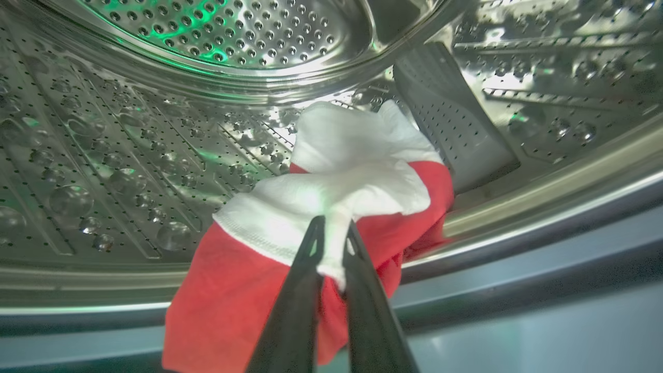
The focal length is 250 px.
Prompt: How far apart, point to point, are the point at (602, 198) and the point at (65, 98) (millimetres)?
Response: 390

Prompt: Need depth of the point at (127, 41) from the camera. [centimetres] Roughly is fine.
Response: 26

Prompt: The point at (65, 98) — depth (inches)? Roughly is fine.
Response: 9

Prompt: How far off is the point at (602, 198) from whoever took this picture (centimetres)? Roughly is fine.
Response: 7

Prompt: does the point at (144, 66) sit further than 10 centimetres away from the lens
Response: Yes.

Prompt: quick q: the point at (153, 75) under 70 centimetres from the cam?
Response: Yes.

